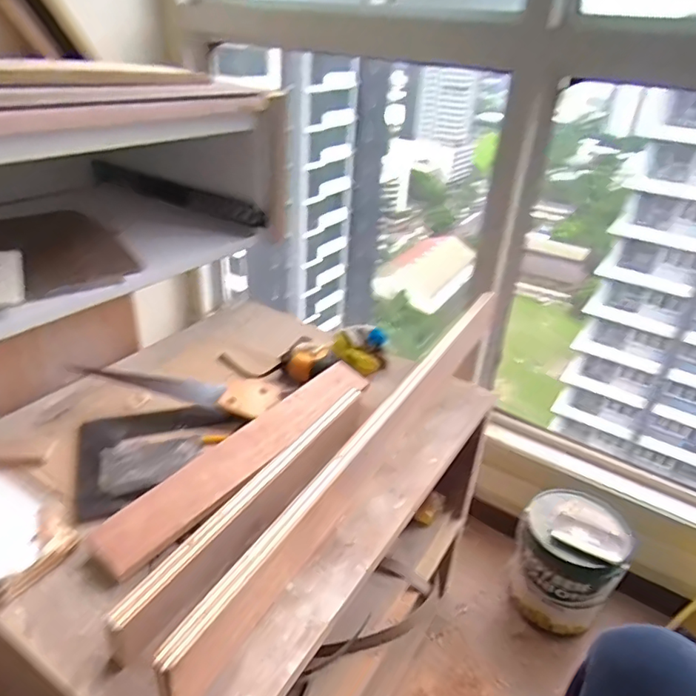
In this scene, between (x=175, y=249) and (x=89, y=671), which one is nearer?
(x=89, y=671)

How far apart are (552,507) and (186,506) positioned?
2.365 ft

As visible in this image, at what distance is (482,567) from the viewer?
1.127 m

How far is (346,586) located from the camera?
1.708 feet

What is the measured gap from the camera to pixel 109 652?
17.63 inches

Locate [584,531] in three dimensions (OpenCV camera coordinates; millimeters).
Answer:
(417, 324, 952)

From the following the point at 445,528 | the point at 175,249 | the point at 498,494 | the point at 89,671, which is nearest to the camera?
the point at 89,671

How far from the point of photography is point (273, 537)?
48.5cm

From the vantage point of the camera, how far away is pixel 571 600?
945mm

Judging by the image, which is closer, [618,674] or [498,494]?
[618,674]

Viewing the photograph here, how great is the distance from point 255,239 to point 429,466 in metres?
0.523

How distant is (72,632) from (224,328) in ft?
1.781

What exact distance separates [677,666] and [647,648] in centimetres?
2.5

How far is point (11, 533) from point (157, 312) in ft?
3.413

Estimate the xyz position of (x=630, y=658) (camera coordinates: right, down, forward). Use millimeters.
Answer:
(257, 282, 491)

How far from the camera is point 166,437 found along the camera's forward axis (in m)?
0.665

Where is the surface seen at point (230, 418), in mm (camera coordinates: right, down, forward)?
(-153, 92, 703)

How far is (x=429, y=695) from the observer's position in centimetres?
89.1

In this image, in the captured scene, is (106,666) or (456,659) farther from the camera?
(456,659)

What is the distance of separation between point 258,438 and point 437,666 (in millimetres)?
595

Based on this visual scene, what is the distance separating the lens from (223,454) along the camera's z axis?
0.620m

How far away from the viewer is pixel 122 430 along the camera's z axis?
67.4 centimetres

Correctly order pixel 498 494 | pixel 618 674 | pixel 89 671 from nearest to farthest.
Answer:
pixel 89 671 → pixel 618 674 → pixel 498 494
